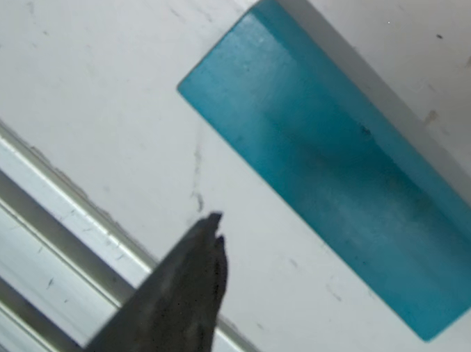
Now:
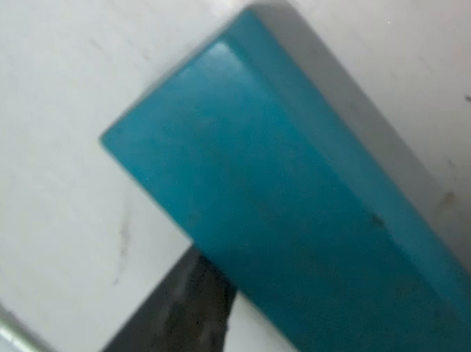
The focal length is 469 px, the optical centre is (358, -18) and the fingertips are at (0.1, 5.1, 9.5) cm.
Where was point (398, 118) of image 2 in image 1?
[385, 59]
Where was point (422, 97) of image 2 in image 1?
[405, 38]
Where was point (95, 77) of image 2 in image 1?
[175, 37]
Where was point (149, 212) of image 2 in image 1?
[214, 138]
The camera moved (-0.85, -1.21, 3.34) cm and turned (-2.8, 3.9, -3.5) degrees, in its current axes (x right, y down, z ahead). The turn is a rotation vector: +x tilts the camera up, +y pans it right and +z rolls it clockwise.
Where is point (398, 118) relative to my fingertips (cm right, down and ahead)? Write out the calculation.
In image 1: (385, 59)
Lens distortion: small
With the camera's turn undone = (385, 59) rotated by (2.8, -3.9, 3.5) degrees = (349, 36)
Disparity in y = 36 - 118 = -82 px
Pixels from centre = 36 - (-18) = 54 px
Depth = (focal length · move down - pixels from centre · move ahead) / disparity = (469 · (-1.21) - 54 · 3.34) / (-82) = (-567.49 - 180.36) / (-82) = -747.85 / (-82) = 9.1 cm
Right of the camera = (x - centre x) · depth / focal length = (398 - 358) · 9.1 / 469 = 0.8 cm
Down from the camera = (y - centre y) · depth / focal length = (118 - (-18)) · 9.1 / 469 = 2.6 cm
From the fingertips = (right, down, depth) - fingertips = (0.8, 2.6, 9.1) - (0.1, 5.1, 9.5) = (0.7, -2.5, -0.4) cm
Between the fingers? no
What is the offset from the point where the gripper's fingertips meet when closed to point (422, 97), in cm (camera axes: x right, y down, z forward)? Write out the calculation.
In image 1: (405, 38)
Lens distortion: small
With the camera's turn undone = (405, 38) rotated by (2.8, -3.9, 3.5) degrees = (370, 16)
Disparity in y = 16 - 97 = -81 px
Pixels from centre = 16 - (-18) = 34 px
Depth = (focal length · move down - pixels from centre · move ahead) / disparity = (469 · (-1.21) - 34 · 3.34) / (-81) = (-567.49 - 113.56) / (-81) = -681.05 / (-81) = 8.4 cm
Right of the camera ≈ 1.1 cm
Down from the camera ≈ 1.9 cm
From the fingertips = (right, down, depth) - fingertips = (1.1, 1.9, 8.4) - (0.1, 5.1, 9.5) = (1.0, -3.2, -1.1) cm
Between the fingers? no
